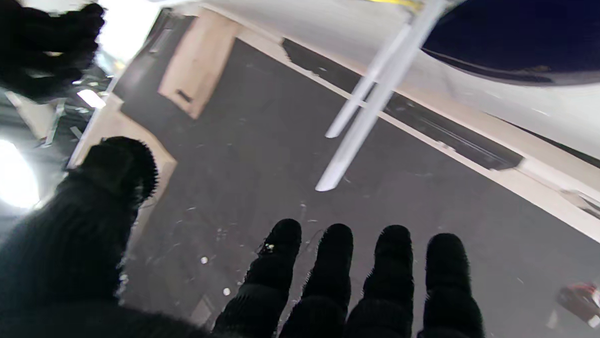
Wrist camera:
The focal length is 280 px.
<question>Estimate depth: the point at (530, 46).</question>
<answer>Approx. 22.9 centimeters.</answer>
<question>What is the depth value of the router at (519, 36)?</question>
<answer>Approx. 22.4 centimeters.</answer>
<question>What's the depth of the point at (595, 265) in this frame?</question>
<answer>Approx. 44.1 centimeters.</answer>
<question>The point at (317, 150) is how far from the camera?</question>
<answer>Approx. 65.4 centimeters.</answer>
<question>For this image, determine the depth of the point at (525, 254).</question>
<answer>Approx. 47.7 centimeters.</answer>
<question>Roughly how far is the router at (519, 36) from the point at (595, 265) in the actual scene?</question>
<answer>Approx. 45.1 centimeters.</answer>
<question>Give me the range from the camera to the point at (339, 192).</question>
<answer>Approx. 61.9 centimeters.</answer>
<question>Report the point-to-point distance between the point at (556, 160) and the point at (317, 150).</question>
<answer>Approx. 43.2 centimeters.</answer>
